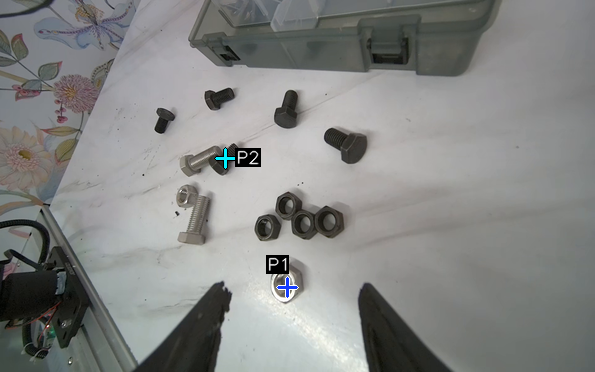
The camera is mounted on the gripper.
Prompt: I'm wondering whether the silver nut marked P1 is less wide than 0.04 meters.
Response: Yes.

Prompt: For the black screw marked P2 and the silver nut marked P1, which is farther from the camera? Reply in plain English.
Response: I think the black screw.

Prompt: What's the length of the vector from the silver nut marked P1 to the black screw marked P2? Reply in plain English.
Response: 0.14 meters or so.

